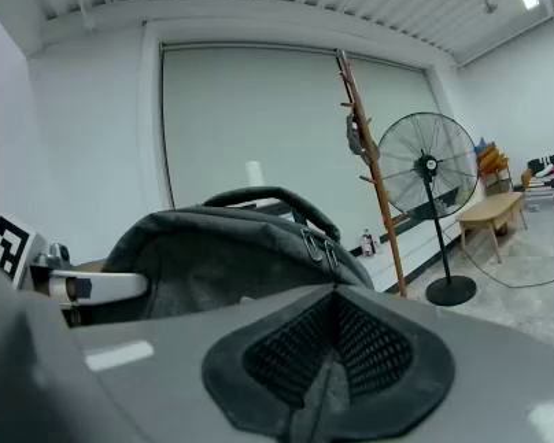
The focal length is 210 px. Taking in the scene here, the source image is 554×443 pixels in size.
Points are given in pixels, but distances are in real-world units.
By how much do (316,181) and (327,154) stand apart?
0.287 meters

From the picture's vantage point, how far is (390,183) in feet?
4.129

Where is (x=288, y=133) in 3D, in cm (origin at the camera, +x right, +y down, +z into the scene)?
(7.7, -74.7, 168.5)

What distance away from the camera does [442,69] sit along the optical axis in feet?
6.575

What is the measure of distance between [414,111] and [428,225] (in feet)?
5.022

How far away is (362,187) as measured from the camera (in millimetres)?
1844

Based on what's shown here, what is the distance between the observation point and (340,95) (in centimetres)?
179.7

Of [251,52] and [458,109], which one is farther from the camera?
[458,109]

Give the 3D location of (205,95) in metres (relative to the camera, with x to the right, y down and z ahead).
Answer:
(-0.637, -0.988, 1.528)

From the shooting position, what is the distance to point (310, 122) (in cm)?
172.9

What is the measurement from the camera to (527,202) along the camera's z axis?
1582mm

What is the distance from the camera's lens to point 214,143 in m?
1.560

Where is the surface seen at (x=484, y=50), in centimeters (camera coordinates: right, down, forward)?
(316.1, -270.4, 149.0)

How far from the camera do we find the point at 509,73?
1336mm

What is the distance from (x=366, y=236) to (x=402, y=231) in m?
0.706

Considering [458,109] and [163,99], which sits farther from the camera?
[458,109]

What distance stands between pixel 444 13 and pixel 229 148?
10.134ft

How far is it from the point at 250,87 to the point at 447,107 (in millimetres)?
2805

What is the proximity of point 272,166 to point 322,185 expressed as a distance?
46.9cm

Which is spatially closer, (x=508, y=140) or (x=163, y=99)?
(x=163, y=99)

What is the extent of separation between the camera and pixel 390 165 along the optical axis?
4.106 feet
